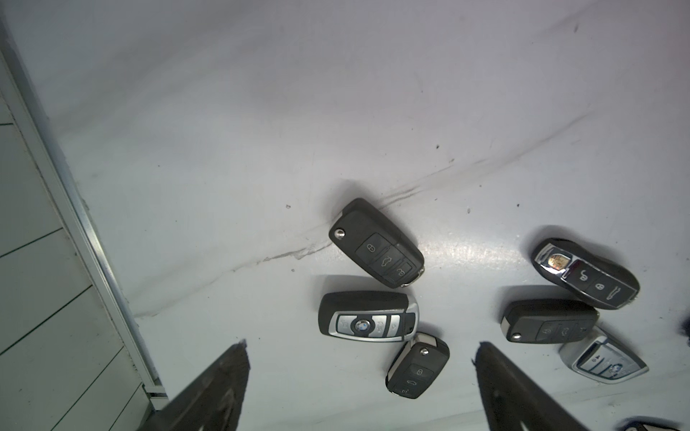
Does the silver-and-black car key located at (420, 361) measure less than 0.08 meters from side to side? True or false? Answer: True.
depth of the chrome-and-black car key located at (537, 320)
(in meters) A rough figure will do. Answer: 0.18 meters.
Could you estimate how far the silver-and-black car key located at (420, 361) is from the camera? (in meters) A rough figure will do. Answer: 0.19 meters.
